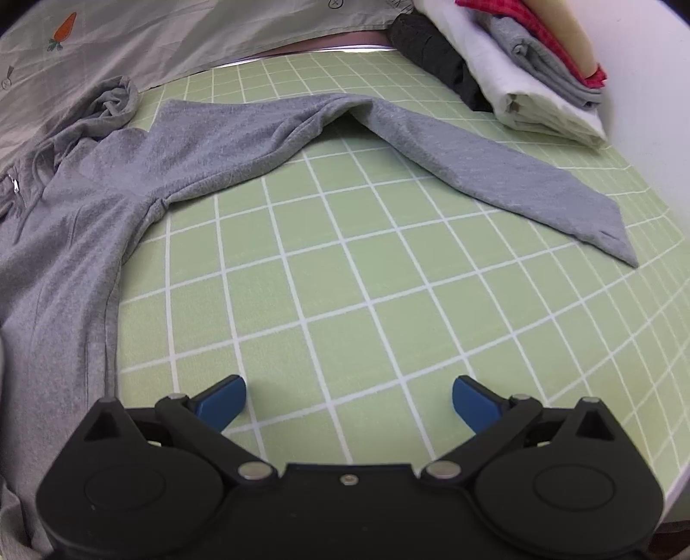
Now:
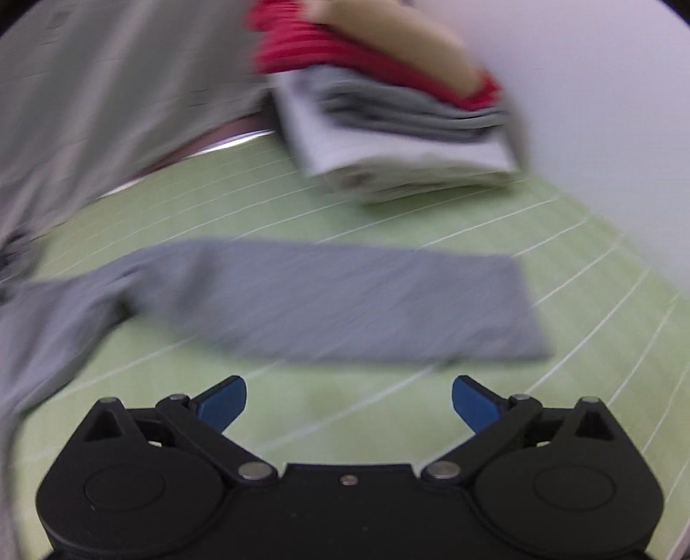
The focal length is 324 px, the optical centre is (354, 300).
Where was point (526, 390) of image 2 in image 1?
[631, 276]
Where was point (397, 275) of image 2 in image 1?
[550, 180]
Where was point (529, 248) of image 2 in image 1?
[616, 195]
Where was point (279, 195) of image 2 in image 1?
[434, 100]
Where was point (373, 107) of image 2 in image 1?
[539, 61]
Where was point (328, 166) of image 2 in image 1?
[512, 90]
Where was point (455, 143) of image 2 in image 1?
[574, 105]
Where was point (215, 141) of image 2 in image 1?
[340, 44]
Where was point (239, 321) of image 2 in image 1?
[454, 177]
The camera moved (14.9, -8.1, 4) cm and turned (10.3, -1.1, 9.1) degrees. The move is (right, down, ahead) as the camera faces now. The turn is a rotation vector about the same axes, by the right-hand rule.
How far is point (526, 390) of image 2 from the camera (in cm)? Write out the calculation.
In image 1: (631, 276)
Lens distortion: too large to triangulate
Depth ≈ 17.6 cm
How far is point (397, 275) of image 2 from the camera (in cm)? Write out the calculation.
In image 1: (550, 180)
Lens distortion: too large to triangulate
Depth ≈ 23.6 cm
